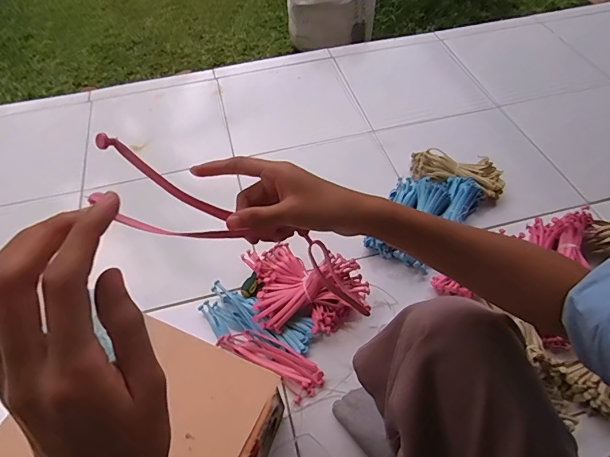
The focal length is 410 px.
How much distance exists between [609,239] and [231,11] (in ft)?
6.262

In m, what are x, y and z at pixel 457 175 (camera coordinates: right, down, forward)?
(0.356, -0.122, 0.947)

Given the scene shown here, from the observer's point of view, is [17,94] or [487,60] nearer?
[487,60]

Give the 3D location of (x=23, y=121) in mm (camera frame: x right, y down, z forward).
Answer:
(-810, -307, 1189)

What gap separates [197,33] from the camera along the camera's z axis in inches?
75.50

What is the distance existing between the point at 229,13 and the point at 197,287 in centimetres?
166.4

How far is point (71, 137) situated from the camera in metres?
1.200

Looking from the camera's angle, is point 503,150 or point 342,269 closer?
point 342,269

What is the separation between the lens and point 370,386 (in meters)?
0.596

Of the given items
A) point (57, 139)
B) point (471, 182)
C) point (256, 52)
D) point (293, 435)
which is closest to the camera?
point (293, 435)

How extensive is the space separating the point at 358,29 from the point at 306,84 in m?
0.471

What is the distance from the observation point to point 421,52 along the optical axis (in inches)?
54.33

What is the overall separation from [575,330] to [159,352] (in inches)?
17.92

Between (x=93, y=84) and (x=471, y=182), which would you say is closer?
(x=471, y=182)

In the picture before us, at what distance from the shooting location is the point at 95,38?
1.872m

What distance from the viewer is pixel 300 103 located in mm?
1297

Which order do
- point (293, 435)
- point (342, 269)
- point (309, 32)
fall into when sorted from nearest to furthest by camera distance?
1. point (293, 435)
2. point (342, 269)
3. point (309, 32)

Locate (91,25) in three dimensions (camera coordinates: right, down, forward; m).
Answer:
(-1.002, -0.954, 1.936)

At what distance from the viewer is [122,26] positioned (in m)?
1.910

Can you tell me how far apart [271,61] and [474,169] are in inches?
29.40

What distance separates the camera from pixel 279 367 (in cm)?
73.5

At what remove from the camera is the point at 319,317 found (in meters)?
0.769

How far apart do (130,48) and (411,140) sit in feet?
4.586
